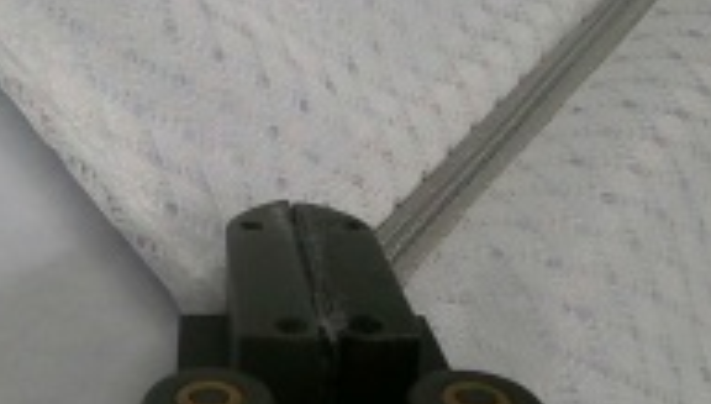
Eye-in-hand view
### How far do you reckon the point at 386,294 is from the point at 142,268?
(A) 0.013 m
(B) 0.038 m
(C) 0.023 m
(B) 0.038 m

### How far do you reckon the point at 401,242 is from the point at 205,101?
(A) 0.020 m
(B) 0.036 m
(B) 0.036 m

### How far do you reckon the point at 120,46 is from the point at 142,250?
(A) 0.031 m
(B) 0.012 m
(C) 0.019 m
(A) 0.031 m

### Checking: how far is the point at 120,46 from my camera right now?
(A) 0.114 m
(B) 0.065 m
(A) 0.114 m

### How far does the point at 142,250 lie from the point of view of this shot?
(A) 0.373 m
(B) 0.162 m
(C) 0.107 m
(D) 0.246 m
(C) 0.107 m

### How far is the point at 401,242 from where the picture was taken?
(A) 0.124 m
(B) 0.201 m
(A) 0.124 m

